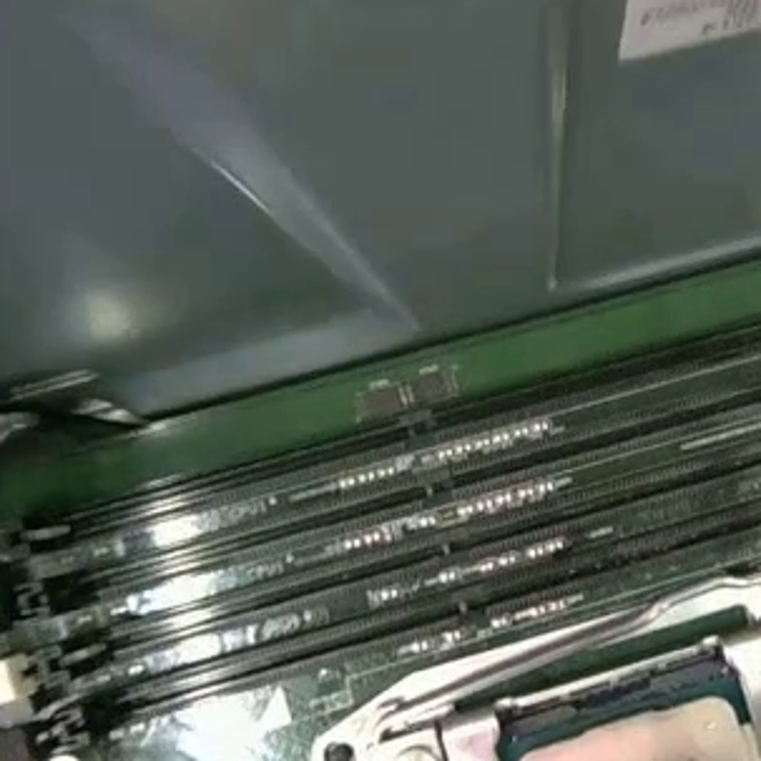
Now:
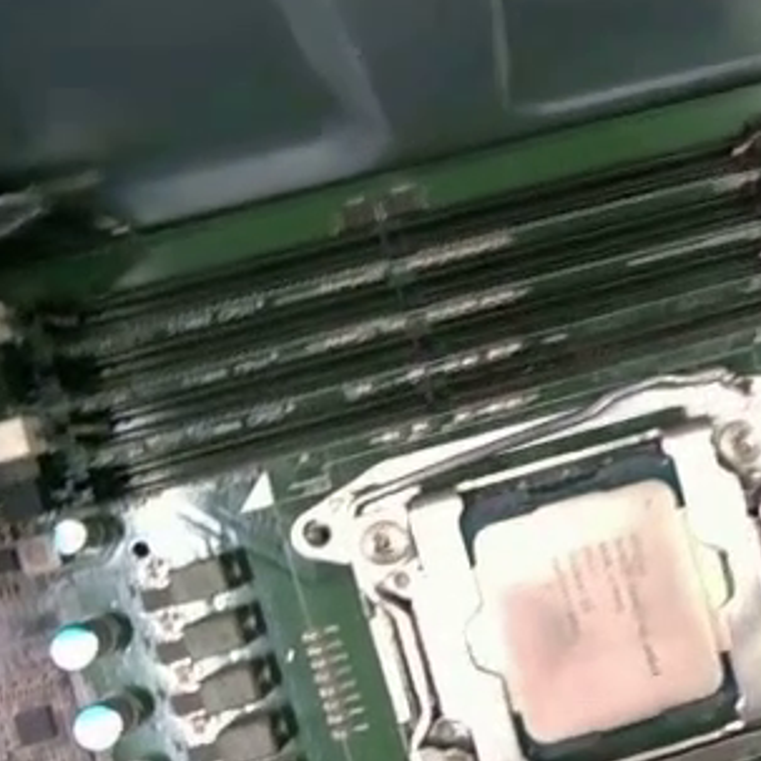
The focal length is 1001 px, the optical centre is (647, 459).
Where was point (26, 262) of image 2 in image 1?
[10, 462]
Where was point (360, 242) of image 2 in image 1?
[384, 435]
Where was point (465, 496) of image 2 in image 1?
[504, 715]
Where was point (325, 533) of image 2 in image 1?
[348, 755]
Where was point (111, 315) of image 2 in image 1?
[107, 524]
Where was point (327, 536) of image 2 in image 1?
[351, 758]
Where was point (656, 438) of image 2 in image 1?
[715, 646]
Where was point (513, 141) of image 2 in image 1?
[554, 314]
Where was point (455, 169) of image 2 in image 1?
[490, 346]
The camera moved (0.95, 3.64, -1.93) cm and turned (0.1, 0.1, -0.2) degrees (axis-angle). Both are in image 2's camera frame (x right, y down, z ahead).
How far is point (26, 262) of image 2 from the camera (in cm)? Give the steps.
Same point in image 1: (10, 462)
Lens distortion: too large to triangulate
Estimated depth ≈ 18.1 cm
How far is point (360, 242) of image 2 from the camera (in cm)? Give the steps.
Same point in image 1: (384, 435)
Lens distortion: small
Without the rotation = (384, 435) rotated by (-0.1, -0.1, 0.2) degrees = (382, 436)
Shift in y = 436 − 242 = 194 px
Pixels from centre = 436 − 459 = -23 px
Depth = (focal length × move down − pixels from centre × move ahead) ÷ shift = (1001 × 3.64 − (-23) × (-1.93)) ÷ 194 = (3643.64 − 44.39) ÷ 194 = 3599.25 ÷ 194 = 18.6 cm
